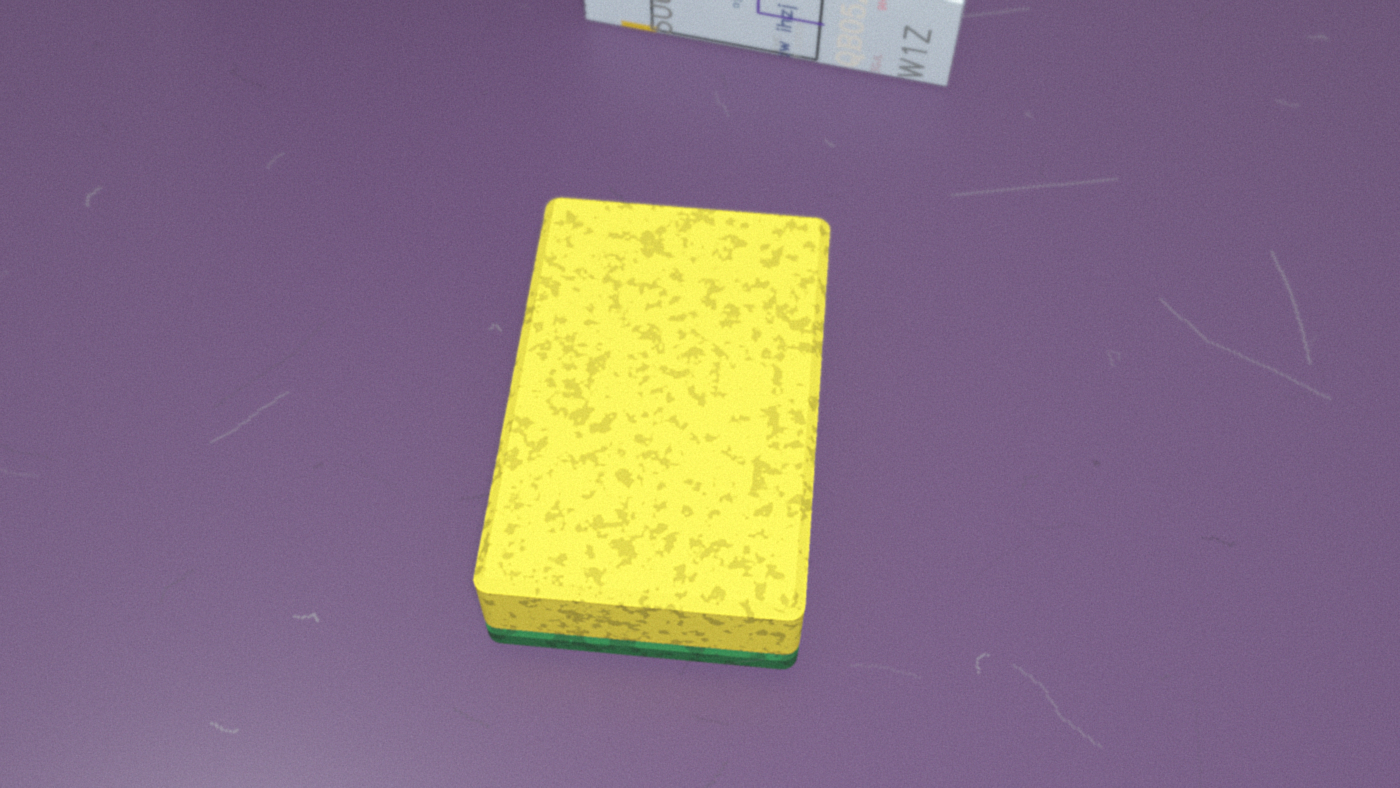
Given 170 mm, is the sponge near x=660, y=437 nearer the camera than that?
No

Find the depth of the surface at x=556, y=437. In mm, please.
276

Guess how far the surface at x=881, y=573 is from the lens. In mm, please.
289

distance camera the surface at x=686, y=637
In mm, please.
269

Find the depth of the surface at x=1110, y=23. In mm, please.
368

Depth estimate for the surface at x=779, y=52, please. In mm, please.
360

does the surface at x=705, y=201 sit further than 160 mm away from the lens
Yes

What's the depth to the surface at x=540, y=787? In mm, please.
266

